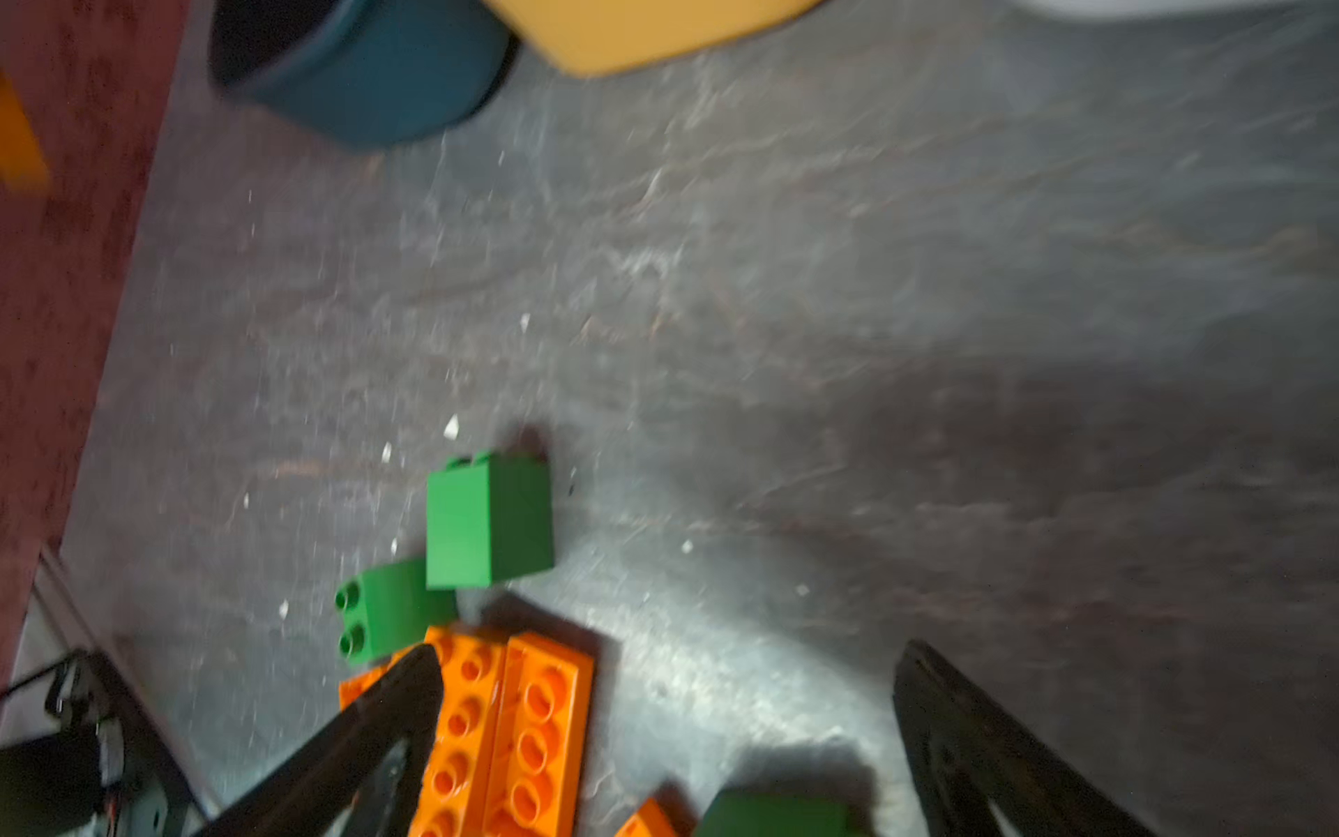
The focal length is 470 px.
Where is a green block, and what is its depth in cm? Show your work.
Pixel: (490, 507)
Edge pixels: (426, 522), (551, 518)
Apparent size = √((551 - 426)² + (522 - 518)²) = 125 px
Physical size ≈ 4.4 cm
Distance from the camera = focal length × physical size / apparent size = 470 × 4.4 / 125 = 16.5 cm
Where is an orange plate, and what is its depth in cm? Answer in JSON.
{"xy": [546, 678], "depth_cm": 16.5}
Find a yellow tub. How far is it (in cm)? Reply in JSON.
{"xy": [597, 36], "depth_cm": 16.6}
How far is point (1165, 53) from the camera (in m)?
0.115
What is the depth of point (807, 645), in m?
0.137
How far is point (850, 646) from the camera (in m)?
0.132
